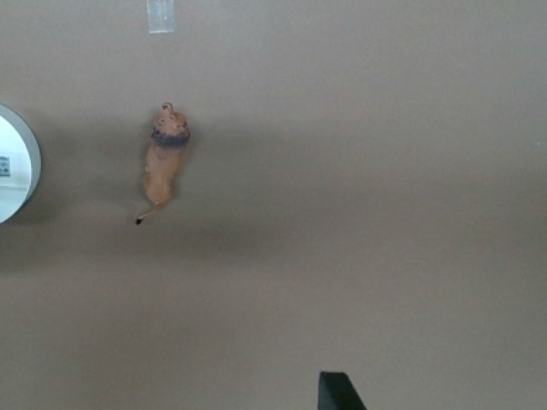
vertical offset of the tiny orange-brown lion statue seen at [171, 128] from the tool axis in the gripper's frame in inches? Round it. Digits only. Use signs: + is down.
Answer: -3
How far is the tiny orange-brown lion statue seen at [171, 128] in front of your fingers, counting only the gripper's forward direction in inches? Round it. Digits only.
Answer: 12
